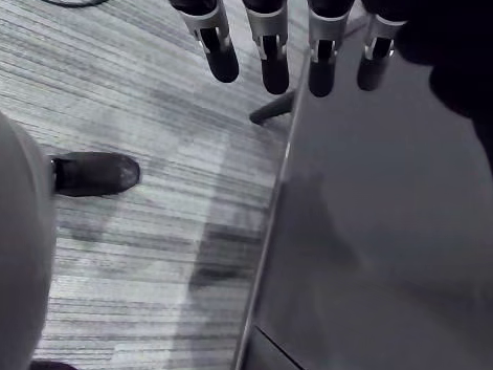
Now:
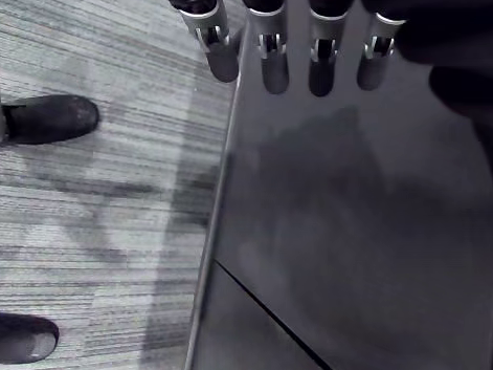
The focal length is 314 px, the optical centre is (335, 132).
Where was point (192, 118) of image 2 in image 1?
[224, 172]
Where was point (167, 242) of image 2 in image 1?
[190, 295]
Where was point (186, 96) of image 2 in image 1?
[221, 152]
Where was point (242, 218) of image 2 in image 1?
[290, 289]
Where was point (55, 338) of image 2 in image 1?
out of view
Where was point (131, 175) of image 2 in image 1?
[163, 226]
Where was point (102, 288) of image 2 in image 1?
[122, 343]
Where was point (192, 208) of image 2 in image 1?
[216, 259]
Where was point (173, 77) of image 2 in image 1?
[210, 133]
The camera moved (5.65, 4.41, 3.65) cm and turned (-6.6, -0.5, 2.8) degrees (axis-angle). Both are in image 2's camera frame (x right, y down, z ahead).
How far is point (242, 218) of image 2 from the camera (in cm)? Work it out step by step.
Match in image 1: (290, 289)
Lens distortion: small
With the camera's turn undone = (290, 289) rotated by (6.6, 0.5, -2.8) degrees = (301, 248)
Disparity in x = 301 - 242 = 59 px
Pixels from centre = 301 - 335 = -34 px
Depth = (focal length * move right - pixels from centre * move ahead) / disparity = (314 * 5.65 - (-34) * 3.65) / 59 = (1774.1 - (-124.1)) / 59 = 1898.2 / 59 = 32.2 cm
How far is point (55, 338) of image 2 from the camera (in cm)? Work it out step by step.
Match in image 1: out of view, so can't triangulate
Depth ~ 47.7 cm
